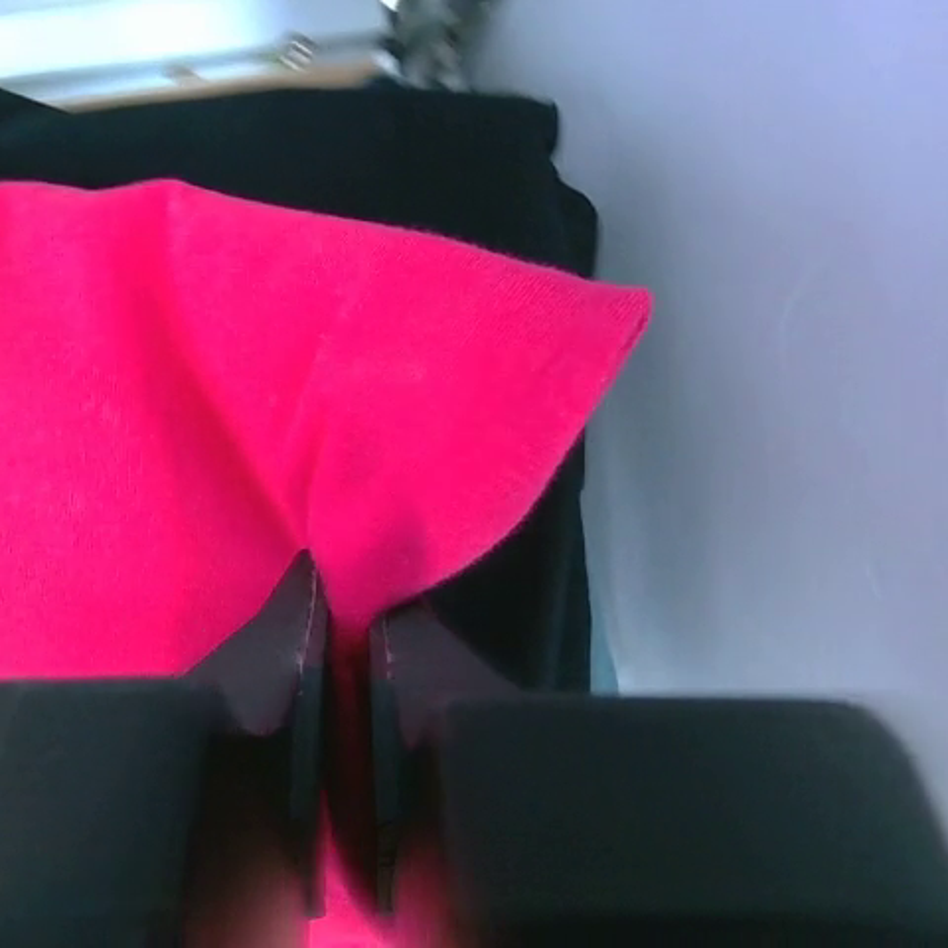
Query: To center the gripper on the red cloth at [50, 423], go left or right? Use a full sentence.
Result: To line up with the red cloth at [50, 423], the gripper must shift left.
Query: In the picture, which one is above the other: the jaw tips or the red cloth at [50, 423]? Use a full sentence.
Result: The red cloth at [50, 423] appears above the jaw tips in the picture.
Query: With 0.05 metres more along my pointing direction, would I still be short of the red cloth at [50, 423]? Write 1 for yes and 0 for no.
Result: 0
